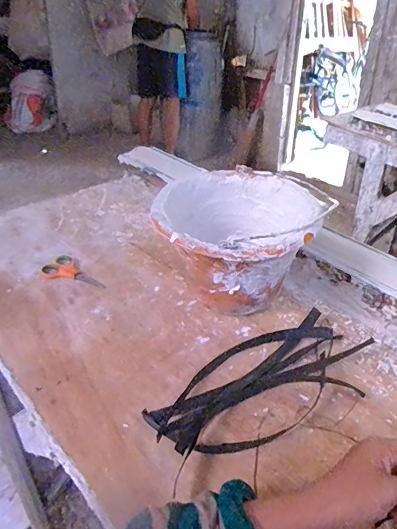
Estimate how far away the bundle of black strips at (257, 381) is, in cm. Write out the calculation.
Edges: (157, 441), (372, 337)
Physical span ≈ 31.8 cm
Apparent span = sqrt((372 - 157)^2 + (441 - 337)^2) = 239 px
Focal length ≈ 410 px
Distance = focal length * physical span / apparent span = 410 * 31.8 / 239 = 54.6 cm
